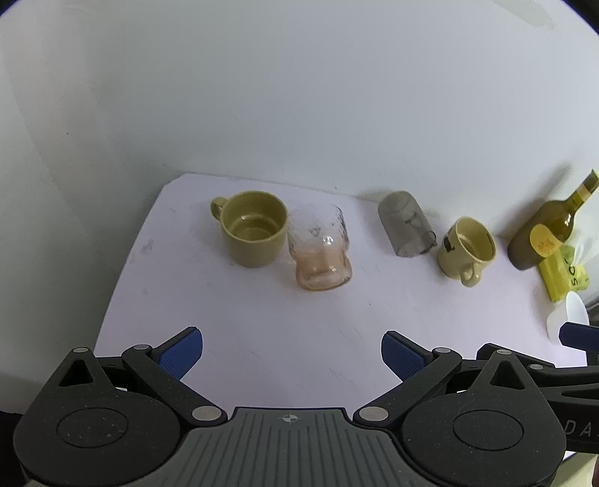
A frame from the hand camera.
camera depth of the olive mug near 253,229 = 0.396 meters
measured depth of the white table near 262,337 = 0.330 meters
depth of the spot at 389,304 = 0.371 meters
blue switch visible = No
